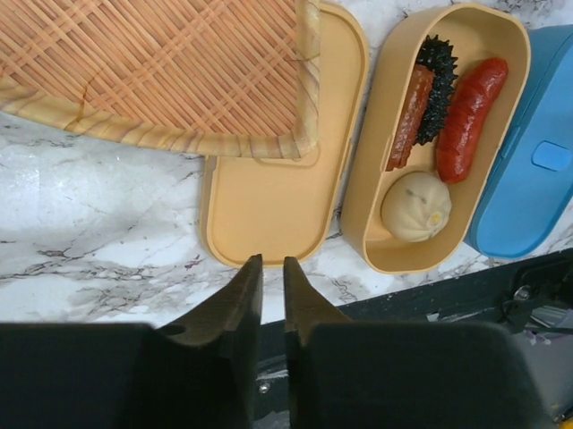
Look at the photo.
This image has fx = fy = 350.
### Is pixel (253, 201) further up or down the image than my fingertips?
Pixel (253, 201) is further up in the image.

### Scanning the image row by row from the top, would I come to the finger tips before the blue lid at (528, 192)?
No.

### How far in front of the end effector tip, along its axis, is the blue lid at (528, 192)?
It's 121 millimetres.

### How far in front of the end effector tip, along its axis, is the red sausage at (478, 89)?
It's 149 millimetres.

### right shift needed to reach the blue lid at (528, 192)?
Yes.

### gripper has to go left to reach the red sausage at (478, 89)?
No.

